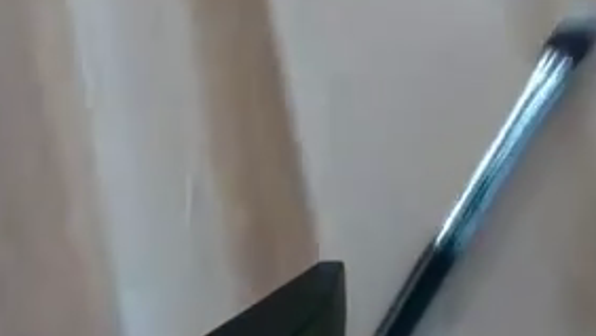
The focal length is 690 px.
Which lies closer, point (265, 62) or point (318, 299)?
point (318, 299)

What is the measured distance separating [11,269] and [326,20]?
0.087m

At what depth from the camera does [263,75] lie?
14.8 centimetres

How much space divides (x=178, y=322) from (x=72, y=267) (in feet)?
0.087

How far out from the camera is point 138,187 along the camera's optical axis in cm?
15.3

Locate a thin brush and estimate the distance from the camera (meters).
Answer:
(463,216), 0.132 meters

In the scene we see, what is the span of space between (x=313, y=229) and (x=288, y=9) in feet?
0.152

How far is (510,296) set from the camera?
128 mm

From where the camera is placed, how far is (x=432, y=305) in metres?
0.132

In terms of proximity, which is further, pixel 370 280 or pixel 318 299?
pixel 370 280

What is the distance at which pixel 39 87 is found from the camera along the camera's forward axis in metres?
0.162

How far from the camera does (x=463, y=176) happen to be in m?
0.133

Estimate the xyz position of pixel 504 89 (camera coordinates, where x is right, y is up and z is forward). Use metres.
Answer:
(0.041, 0.016, 0.133)

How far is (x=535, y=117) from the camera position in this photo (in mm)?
130

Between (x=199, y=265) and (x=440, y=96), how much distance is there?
0.061m

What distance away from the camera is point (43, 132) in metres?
0.161

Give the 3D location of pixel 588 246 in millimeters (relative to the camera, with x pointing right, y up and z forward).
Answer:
(56, -15, 125)
